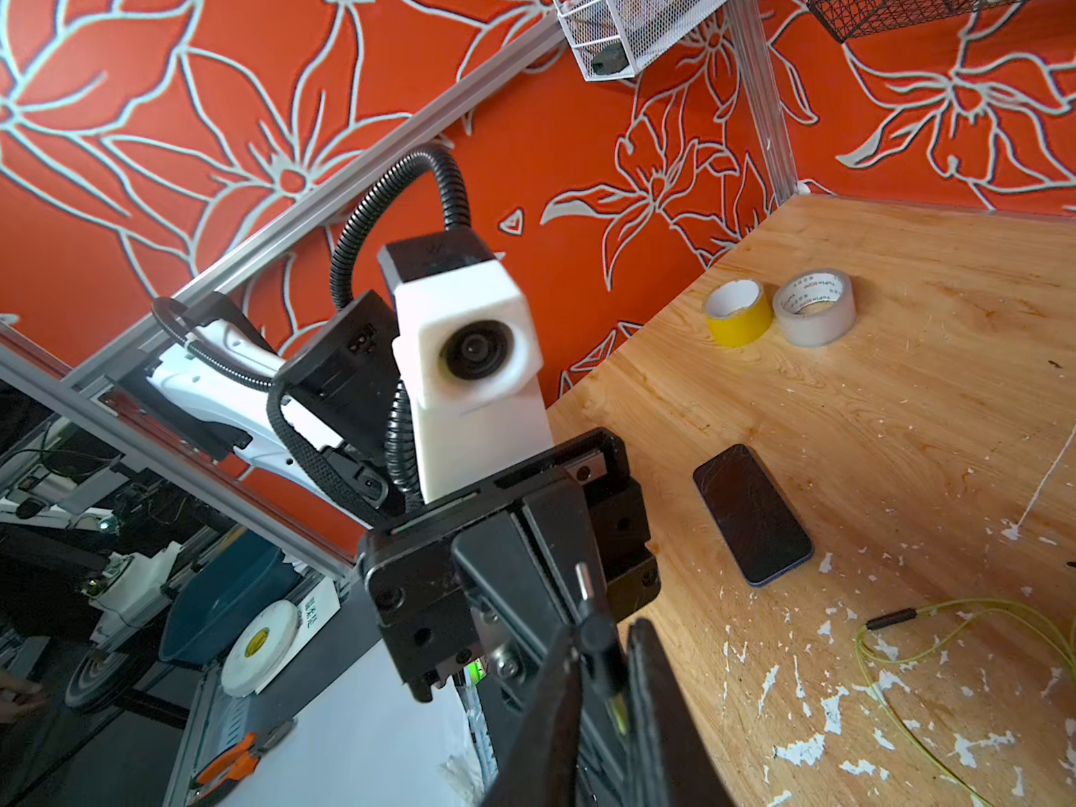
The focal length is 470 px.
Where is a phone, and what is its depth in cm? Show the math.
Position in the image: (752, 515)
Edge pixels: (717, 454), (785, 572)
Span in the image = sqrt((785 - 717)**2 + (572 - 454)**2) = 136 px
True span ~ 14.7 cm
Distance = focal length * true span / span in the image = 470 * 14.7 / 136 = 50.8 cm
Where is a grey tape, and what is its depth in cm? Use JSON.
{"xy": [819, 321], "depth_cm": 58.1}
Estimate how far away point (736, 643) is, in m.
0.41
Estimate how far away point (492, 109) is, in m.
0.65
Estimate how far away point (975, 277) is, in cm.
55.3
